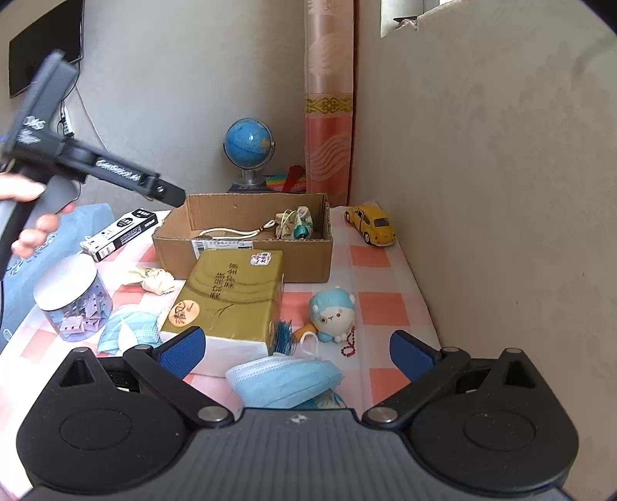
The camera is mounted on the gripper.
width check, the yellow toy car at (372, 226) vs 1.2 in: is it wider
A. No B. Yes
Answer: B. Yes
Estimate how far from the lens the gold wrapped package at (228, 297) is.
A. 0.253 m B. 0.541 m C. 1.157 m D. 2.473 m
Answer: A. 0.253 m
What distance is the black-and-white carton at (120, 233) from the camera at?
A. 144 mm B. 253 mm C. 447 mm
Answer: C. 447 mm
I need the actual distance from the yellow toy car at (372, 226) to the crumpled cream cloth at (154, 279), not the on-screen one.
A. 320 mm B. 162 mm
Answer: A. 320 mm
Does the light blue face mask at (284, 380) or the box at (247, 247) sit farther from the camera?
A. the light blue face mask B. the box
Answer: B. the box
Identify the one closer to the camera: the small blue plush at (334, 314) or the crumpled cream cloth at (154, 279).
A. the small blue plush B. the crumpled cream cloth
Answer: A. the small blue plush
